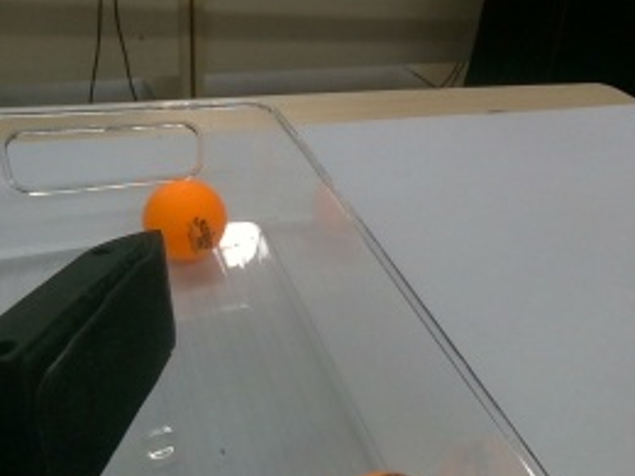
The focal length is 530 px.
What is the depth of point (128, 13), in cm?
131.4
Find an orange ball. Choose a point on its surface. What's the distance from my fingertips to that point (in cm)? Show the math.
Where the fingertips would meet: at (410, 247), depth ≈ 11.2 cm
Orange ball: at (184, 211), depth ≈ 25.7 cm
Ahead = object depth - fingertip depth = 25.7 - 11.2 = 14.5 cm
Right of the fingertips ≈ -9.6 cm
Down from the fingertips ≈ -0.9 cm
Straight-line distance = √(ahead² + right² + down²) = √(14.5² + (-9.6)² + (-0.9)²) = 17.4 cm
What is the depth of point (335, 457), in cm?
20.2
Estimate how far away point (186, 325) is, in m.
0.242
